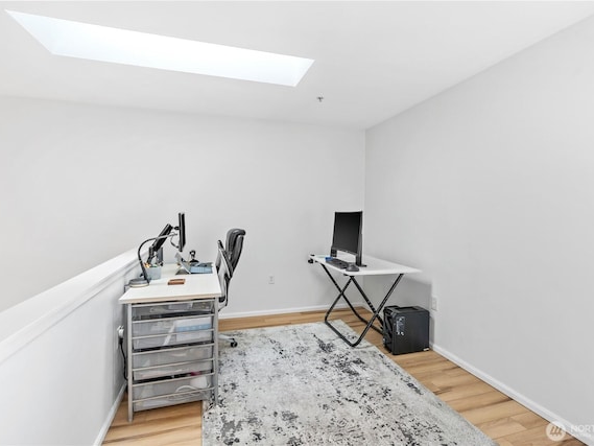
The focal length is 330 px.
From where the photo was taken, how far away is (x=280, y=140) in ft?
13.7

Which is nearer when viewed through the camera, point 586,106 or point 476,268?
point 586,106

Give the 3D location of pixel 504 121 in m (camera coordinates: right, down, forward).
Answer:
(1.53, -0.74, 2.36)

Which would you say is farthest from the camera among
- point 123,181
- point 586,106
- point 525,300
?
point 123,181

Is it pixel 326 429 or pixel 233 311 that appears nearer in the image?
pixel 326 429

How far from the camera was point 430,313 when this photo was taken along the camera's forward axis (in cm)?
314

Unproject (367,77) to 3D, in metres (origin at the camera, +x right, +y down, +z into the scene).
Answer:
(0.60, -1.21, 2.73)

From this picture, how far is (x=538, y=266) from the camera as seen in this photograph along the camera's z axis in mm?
2122

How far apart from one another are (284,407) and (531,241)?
2.00 m

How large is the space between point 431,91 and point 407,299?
2091 millimetres

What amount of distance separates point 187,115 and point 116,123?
746 millimetres

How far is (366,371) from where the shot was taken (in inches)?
105

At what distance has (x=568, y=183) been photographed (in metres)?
1.94

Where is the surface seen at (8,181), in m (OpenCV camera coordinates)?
(-2.88, -0.42, 3.39)

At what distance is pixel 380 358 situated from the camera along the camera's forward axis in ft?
9.46

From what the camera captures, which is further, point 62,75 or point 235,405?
point 62,75

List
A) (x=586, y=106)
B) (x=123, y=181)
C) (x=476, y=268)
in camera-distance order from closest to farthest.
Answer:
(x=586, y=106), (x=476, y=268), (x=123, y=181)

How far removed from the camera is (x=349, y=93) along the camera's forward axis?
310cm

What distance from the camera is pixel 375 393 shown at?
7.70ft

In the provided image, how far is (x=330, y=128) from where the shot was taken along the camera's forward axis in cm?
436

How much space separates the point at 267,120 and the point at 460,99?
2225 millimetres

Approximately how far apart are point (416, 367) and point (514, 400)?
0.72 m

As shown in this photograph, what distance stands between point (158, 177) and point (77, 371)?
2.59 m
